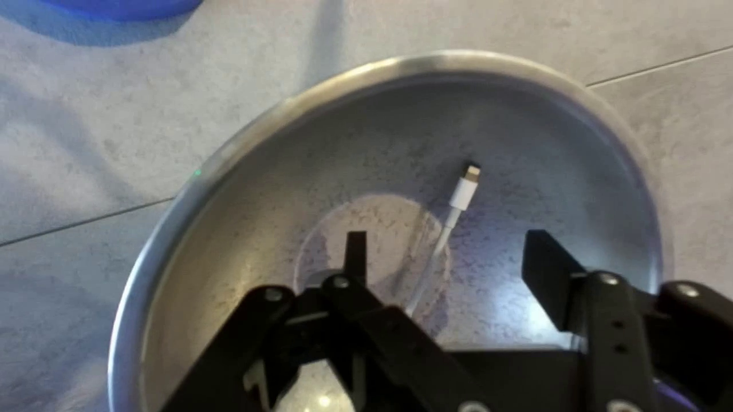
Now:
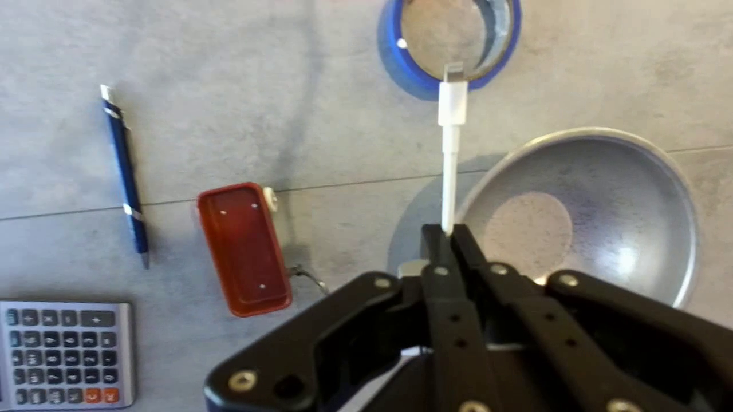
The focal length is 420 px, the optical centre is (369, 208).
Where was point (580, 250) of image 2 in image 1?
[468, 278]
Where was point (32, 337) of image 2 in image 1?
out of view
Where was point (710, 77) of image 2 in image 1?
out of view
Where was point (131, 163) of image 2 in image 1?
out of view
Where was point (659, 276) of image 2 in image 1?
hidden
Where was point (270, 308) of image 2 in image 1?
out of view
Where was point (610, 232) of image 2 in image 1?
[512, 239]
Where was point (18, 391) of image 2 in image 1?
out of view
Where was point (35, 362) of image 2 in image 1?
out of view
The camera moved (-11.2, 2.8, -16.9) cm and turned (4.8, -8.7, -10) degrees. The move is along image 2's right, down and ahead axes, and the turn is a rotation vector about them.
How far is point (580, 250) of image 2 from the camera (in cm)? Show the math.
Match in image 1: (468, 278)
Lens distortion: small
With the camera's turn undone = (468, 278) rotated by (-4.8, 8.7, 10) degrees = (523, 342)
Shift in y = 342 − 250 = 92 px
Pixels from centre = 342 − 208 = 134 px
Depth = (focal length × move down − pixels from centre × move ahead) / shift = (420 × 2.8 − 134 × (-16.9)) / 92 = (1176 − (-2264.6)) / 92 = 3440.6 / 92 = 37.4 cm
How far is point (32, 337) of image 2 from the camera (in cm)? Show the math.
Match in image 1: out of view, so can't triangulate
Depth ≈ 34.1 cm
